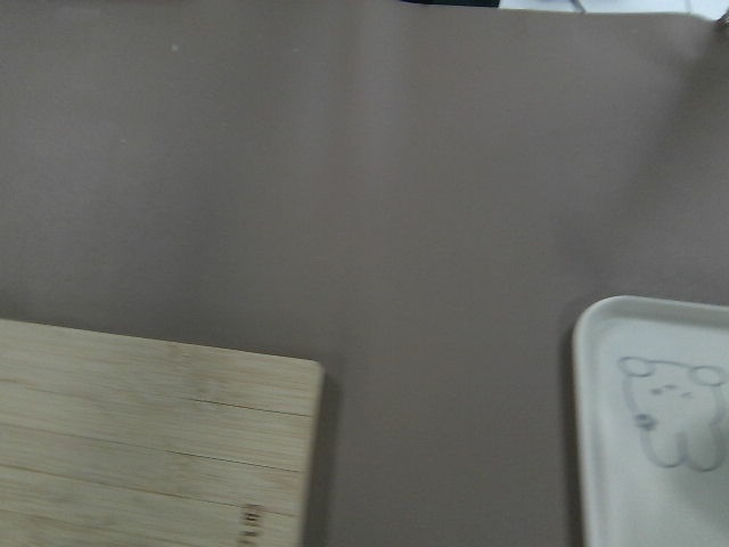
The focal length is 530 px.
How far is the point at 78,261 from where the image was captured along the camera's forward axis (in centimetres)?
37.9

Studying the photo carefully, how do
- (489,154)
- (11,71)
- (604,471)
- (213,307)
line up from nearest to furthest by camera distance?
(604,471) < (213,307) < (489,154) < (11,71)

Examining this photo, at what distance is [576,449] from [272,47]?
15.56 inches

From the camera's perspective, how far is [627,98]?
1.362 ft

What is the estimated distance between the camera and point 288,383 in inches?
12.51

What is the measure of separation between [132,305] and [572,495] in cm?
29.9

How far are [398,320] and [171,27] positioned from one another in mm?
351

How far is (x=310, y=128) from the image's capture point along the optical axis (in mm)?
420

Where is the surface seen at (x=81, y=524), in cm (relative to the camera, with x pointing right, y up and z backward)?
(-15.5, -13.6, -28.9)

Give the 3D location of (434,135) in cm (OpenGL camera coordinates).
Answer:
(5.4, 11.0, -41.0)

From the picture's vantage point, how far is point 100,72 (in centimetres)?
46.2

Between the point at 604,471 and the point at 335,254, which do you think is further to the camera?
the point at 335,254

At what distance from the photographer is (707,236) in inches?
14.14

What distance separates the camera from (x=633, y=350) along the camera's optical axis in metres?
0.33

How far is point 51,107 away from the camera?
0.45 metres

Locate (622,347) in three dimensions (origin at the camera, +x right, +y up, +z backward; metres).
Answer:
(0.159, -0.043, -0.327)

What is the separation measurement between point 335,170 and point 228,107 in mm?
113

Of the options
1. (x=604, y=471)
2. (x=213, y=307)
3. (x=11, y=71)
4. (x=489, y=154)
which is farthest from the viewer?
(x=11, y=71)

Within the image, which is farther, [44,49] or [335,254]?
[44,49]

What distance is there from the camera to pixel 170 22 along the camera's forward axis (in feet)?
1.60

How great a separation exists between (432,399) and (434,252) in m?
0.10

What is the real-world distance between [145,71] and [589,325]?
0.41 m
